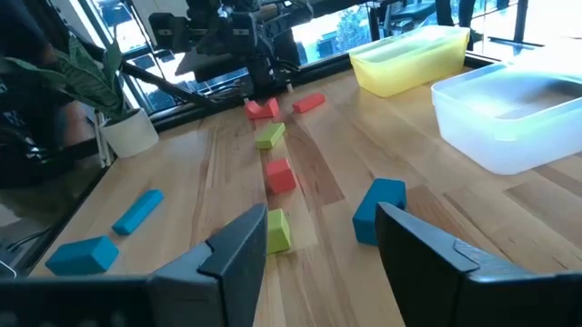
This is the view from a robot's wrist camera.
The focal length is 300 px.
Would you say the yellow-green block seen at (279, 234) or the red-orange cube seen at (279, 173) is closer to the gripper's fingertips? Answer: yellow-green block
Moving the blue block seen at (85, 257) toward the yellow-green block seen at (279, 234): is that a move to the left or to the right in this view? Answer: right
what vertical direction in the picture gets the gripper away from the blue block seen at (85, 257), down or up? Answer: up
